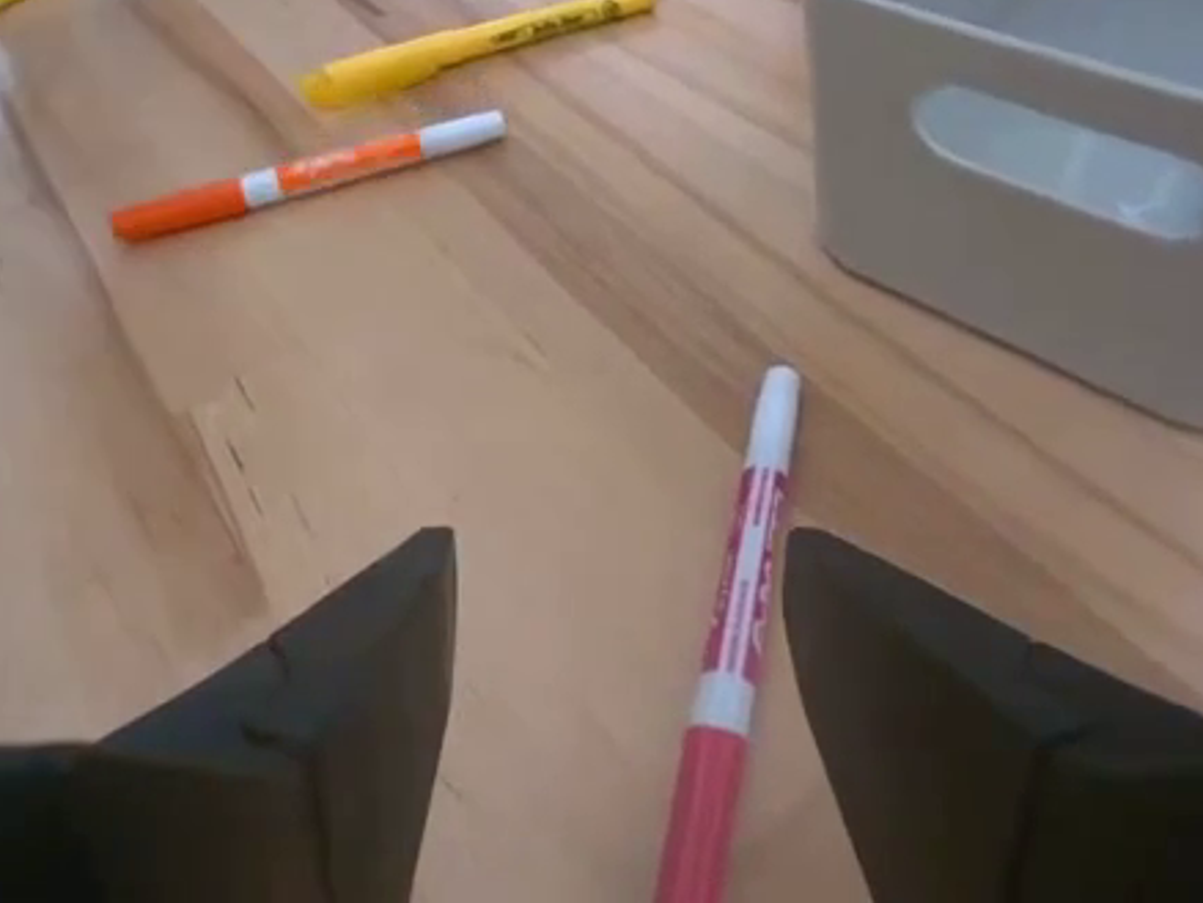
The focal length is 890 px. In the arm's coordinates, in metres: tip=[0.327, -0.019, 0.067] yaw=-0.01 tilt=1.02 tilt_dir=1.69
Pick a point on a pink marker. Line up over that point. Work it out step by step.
Pink marker: pixel (712, 750)
Where the gripper would land: (679, 750)
Offset right in the image ≈ 0.006 m
Offset up in the image ≈ -0.001 m
Image right, in the arm's axes = (cos(yaw), sin(yaw)) = (cos(-0.01), sin(-0.01)) = (1.000, -0.010)
Image up, in the arm's axes = (-sin(yaw), cos(yaw)) = (0.010, 1.000)
Move = offset right * image right + offset up * image up = 0.006 * (1.000, -0.010) + (-0.001) * (0.010, 1.000) = (0.006, -0.001) m
New position = tip + move = (0.327, -0.019) + (0.006, -0.001) = (0.333, -0.020) m
Length of the move = sqrt(0.006^2 + (-0.001)^2) = 0.006 m
Lined up before moving (within 0.02 m)? 0.006 < 0.02, so yes
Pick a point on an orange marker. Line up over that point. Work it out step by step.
Orange marker: pixel (207, 204)
Where the gripper would land: (679, 750)
Offset right in the image ≈ -0.141 m
Offset up in the image ≈ 0.184 m
Image right, in the arm's axes = (cos(yaw), sin(yaw)) = (cos(-0.01), sin(-0.01)) = (1.000, -0.010)
Image up, in the arm's axes = (-sin(yaw), cos(yaw)) = (0.010, 1.000)
Move = offset right * image right + offset up * image up = -0.141 * (1.000, -0.010) + 0.184 * (0.010, 1.000) = (-0.139, 0.185) m
New position = tip + move = (0.327, -0.019) + (-0.139, 0.185) = (0.188, 0.166) m
Length of the move = sqrt((-0.139)^2 + 0.185^2) = 0.231 m
Lined up before moving (within 0.02 m)? 0.231 >= 0.02, so no
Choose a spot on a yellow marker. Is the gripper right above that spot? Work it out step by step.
Yellow marker: pixel (396, 67)
Where the gripper would land: (679, 750)
Offset right in the image ≈ -0.081 m
Offset up in the image ≈ 0.245 m
Image right, in the arm's axes = (cos(yaw), sin(yaw)) = (cos(-0.01), sin(-0.01)) = (1.000, -0.010)
Image up, in the arm's axes = (-sin(yaw), cos(yaw)) = (0.010, 1.000)
Move = offset right * image right + offset up * image up = -0.081 * (1.000, -0.010) + 0.245 * (0.010, 1.000) = (-0.079, 0.246) m
New position = tip + move = (0.327, -0.019) + (-0.079, 0.246) = (0.248, 0.227) m
Length of the move = sqrt((-0.079)^2 + 0.246^2) = 0.258 m
Lined up (within 0.02 m)? 0.258 >= 0.02, so no
